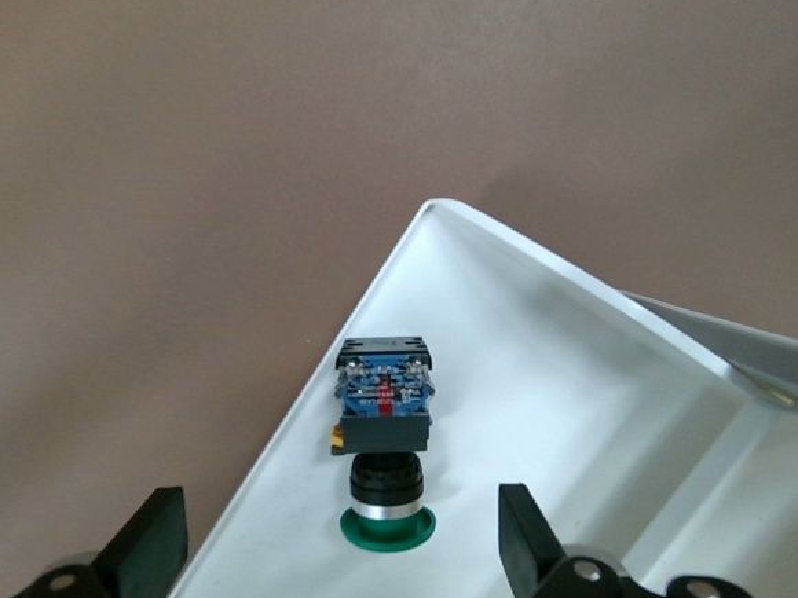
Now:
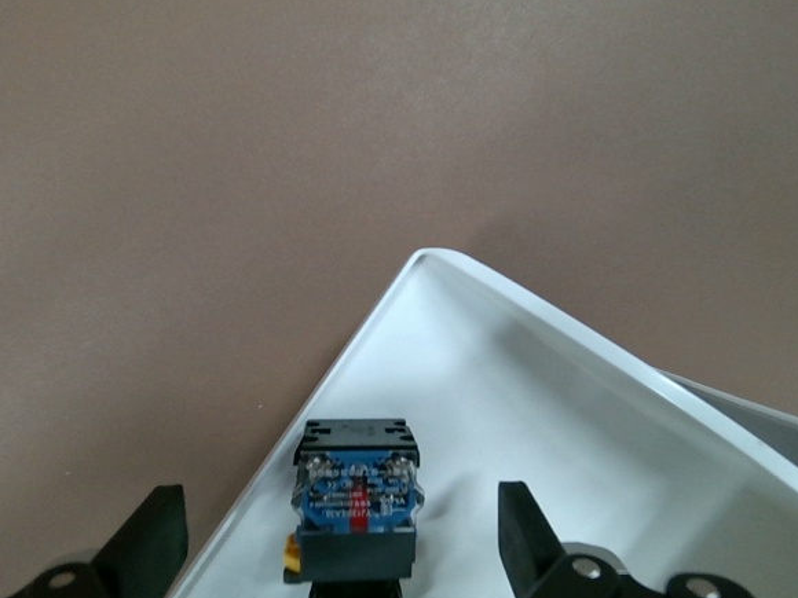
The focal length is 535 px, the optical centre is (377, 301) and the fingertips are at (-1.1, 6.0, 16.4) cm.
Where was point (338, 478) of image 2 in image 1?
[369, 375]
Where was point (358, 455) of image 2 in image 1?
[383, 358]
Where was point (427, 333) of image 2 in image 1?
[439, 268]
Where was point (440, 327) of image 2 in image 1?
[450, 264]
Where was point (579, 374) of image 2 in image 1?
[567, 298]
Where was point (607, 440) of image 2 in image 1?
[591, 352]
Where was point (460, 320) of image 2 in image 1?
[466, 258]
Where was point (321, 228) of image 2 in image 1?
[352, 188]
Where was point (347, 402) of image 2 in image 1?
[376, 326]
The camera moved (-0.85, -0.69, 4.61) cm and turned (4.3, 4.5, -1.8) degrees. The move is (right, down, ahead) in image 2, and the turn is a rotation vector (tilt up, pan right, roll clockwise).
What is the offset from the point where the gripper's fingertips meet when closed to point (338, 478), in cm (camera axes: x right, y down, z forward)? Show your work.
Same point in image 1: (369, 375)
Lens distortion: small
Corrected for the turn = (369, 375) rotated by (-4.3, -4.5, 1.8) degrees = (323, 416)
Parallax in y = 416 - 478 = -62 px
Pixels from centre = 416 - 301 = 115 px
Depth = (focal length * move down - pixels from centre * move ahead) / parallax = (535 * (-0.69) - 115 * 4.61) / (-62) = (-369.15 - 530.15) / (-62) = -899.3 / (-62) = 14.5 cm
Right of the camera = (x - centre x) * depth / focal length = (338 - 377) * 14.5 / 535 = -1.1 cm
Down from the camera = (y - centre y) * depth / focal length = (478 - 301) * 14.5 / 535 = 4.8 cm
From the fingertips = (right, down, depth) - fingertips = (-1.1, 4.8, 14.5) - (-1.1, 6.0, 16.4) = (0.0, -1.2, -1.9) cm
Between the fingers? maybe
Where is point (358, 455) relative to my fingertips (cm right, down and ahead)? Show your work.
Same point in image 1: (383, 358)
Lens distortion: small
Corrected for the turn = (383, 358) rotated by (-4.3, -4.5, 1.8) degrees = (338, 399)
Parallax in y = 399 - 455 = -56 px
Pixels from centre = 399 - 301 = 98 px
Depth = (focal length * move down - pixels from centre * move ahead) / parallax = (535 * (-0.69) - 98 * 4.61) / (-56) = (-369.15 - 451.78) / (-56) = -820.93 / (-56) = 14.7 cm
Right of the camera = (x - centre x) * depth / focal length = (358 - 377) * 14.7 / 535 = -0.5 cm
Down from the camera = (y - centre y) * depth / focal length = (455 - 301) * 14.7 / 535 = 4.2 cm
From the fingertips = (right, down, depth) - fingertips = (-0.5, 4.2, 14.7) - (-1.1, 6.0, 16.4) = (0.6, -1.8, -1.7) cm
Between the fingers? no
